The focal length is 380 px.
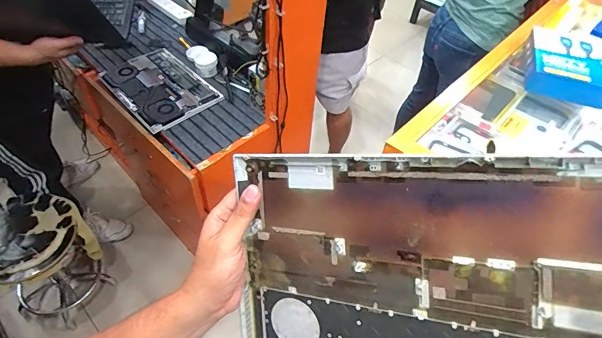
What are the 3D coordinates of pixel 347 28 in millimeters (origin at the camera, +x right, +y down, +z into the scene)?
(168, -513, 1369)

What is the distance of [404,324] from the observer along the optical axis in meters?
0.342

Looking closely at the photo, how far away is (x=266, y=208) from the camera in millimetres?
386

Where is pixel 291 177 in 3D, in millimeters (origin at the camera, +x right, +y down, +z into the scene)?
(-10, 8, 364)

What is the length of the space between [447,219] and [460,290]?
5.9 cm

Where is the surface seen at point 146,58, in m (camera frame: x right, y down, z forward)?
(-0.562, -0.400, 1.336)

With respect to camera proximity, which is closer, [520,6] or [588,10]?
[520,6]

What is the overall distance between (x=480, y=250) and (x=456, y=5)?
1.330 metres

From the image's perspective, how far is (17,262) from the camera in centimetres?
116.5

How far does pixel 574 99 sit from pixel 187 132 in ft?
3.081

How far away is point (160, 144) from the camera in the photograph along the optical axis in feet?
3.671

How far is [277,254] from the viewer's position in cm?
39.0

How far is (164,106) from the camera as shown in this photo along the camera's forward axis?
1162 millimetres

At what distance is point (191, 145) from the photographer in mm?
1120

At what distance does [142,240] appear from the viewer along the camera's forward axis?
5.717 ft

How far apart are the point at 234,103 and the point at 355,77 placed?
0.568 meters

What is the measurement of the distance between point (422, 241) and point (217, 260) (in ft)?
0.608

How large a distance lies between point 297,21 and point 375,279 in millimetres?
762

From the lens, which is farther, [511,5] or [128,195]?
[128,195]

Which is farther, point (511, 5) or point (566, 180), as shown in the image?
point (511, 5)

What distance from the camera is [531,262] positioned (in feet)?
0.950

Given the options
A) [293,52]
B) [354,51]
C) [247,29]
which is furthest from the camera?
[354,51]

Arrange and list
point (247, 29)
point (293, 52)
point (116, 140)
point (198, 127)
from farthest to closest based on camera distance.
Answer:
point (116, 140) > point (247, 29) > point (198, 127) > point (293, 52)
